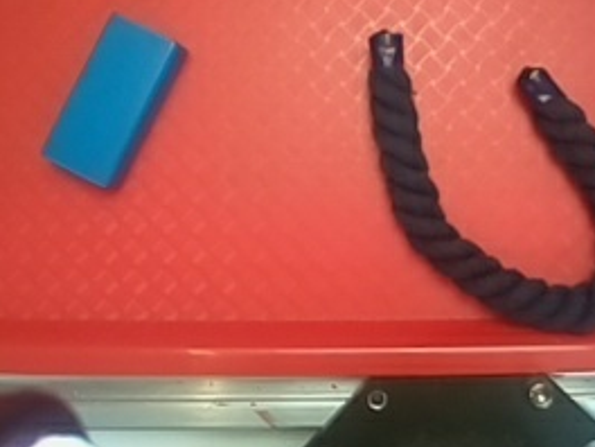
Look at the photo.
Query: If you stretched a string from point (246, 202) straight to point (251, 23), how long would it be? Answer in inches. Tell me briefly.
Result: 2.7 inches or so.
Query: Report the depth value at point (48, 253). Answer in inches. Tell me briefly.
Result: Maybe 11.8 inches.
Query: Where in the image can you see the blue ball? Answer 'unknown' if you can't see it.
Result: unknown
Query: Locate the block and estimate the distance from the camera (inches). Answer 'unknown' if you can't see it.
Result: (118, 100), 11.1 inches
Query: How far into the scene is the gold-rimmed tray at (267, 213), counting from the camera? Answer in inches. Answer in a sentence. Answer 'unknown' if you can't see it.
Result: unknown
